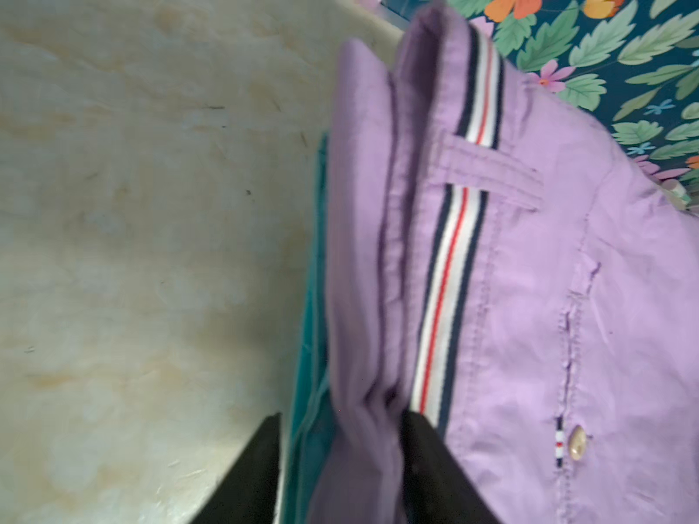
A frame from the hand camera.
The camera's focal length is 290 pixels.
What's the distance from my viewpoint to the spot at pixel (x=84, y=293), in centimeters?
16.9 centimeters
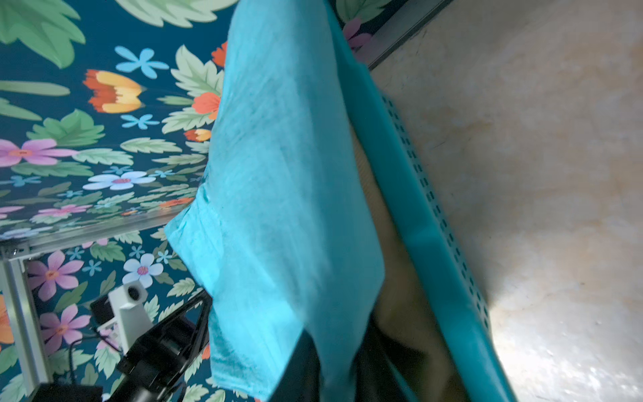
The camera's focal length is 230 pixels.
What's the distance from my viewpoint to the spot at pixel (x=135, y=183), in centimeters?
38.9 centimeters
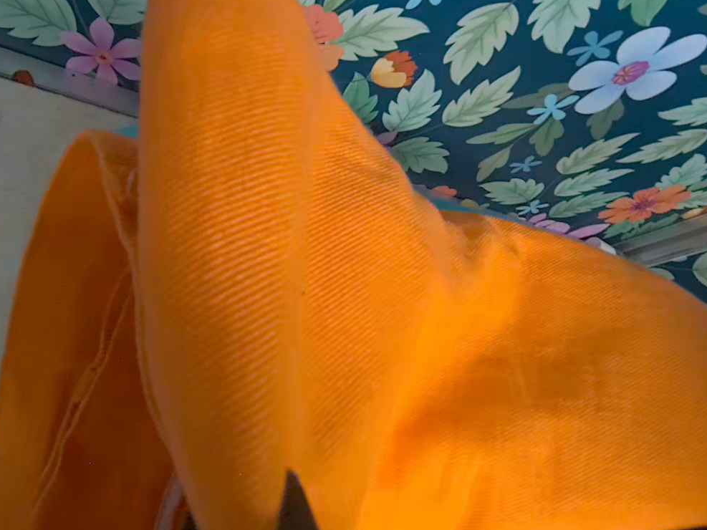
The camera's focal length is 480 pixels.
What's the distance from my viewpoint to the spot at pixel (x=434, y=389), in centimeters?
18.0 centimeters
